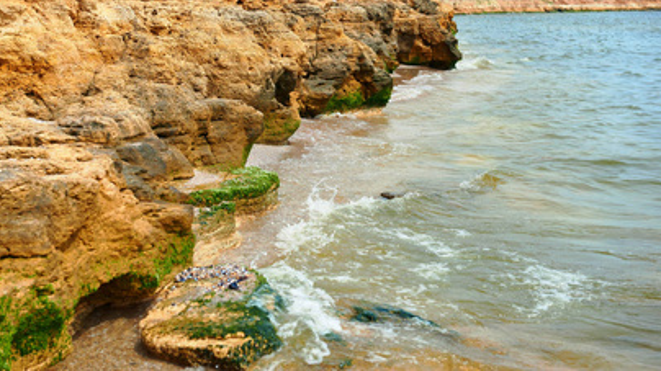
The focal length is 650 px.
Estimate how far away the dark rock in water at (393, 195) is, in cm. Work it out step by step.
Edge pixels: (379, 194), (404, 195)
Actual span ≈ 34.7 cm
Apparent span = √((404 − 379)² + (195 − 194)²) = 25 px
Distance = focal length × actual span / apparent span = 650 × 34.7 / 25 = 902.2 cm
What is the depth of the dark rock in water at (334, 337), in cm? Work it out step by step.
Edge pixels: (322, 336), (343, 338)
Actual span ≈ 16.7 cm
Apparent span = √((343 − 322)² + (338 − 336)²) = 21 px
Distance = focal length × actual span / apparent span = 650 × 16.7 / 21 = 516.9 cm
